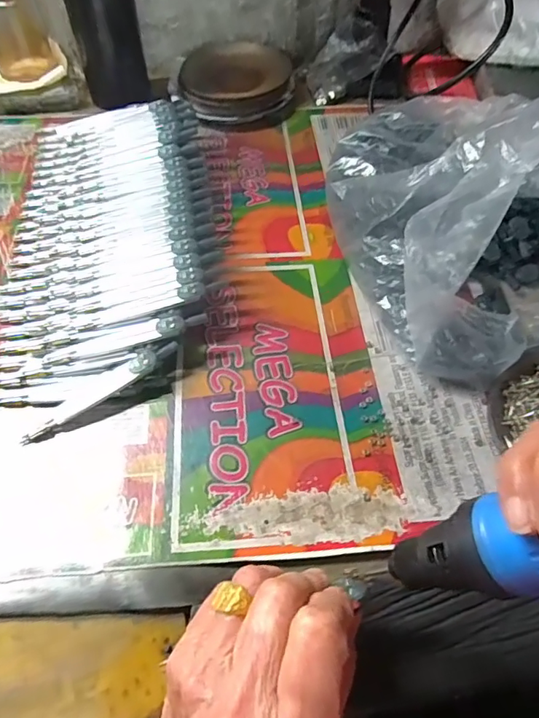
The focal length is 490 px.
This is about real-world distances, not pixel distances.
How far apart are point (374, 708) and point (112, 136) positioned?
0.475 meters

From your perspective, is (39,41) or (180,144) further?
(39,41)

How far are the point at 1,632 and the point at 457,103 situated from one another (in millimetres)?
509

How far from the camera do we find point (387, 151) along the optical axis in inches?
16.57

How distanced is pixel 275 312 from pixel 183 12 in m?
0.401

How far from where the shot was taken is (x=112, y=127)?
465mm

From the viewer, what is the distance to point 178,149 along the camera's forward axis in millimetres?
422

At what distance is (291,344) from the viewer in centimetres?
35.4

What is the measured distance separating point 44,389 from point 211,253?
0.148m

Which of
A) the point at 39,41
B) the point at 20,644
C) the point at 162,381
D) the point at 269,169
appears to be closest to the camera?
the point at 20,644

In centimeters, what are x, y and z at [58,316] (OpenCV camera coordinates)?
(-14.8, -3.0, 34.4)

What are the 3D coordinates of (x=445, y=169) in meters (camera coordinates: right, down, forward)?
(0.121, -0.130, 0.337)

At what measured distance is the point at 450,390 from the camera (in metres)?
0.335

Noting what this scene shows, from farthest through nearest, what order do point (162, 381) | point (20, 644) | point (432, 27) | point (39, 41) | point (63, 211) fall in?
point (432, 27) > point (39, 41) > point (63, 211) > point (162, 381) > point (20, 644)

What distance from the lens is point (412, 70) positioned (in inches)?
23.14

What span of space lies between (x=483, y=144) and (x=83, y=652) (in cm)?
38.0

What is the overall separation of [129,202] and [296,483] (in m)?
0.262

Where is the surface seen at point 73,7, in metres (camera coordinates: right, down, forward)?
(-0.183, -0.329, 0.459)

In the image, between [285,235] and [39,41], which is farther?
[39,41]

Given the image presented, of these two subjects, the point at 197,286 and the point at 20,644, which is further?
the point at 197,286

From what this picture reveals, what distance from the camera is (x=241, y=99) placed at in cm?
52.5

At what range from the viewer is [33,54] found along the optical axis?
524 mm

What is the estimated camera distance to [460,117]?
1.403 feet
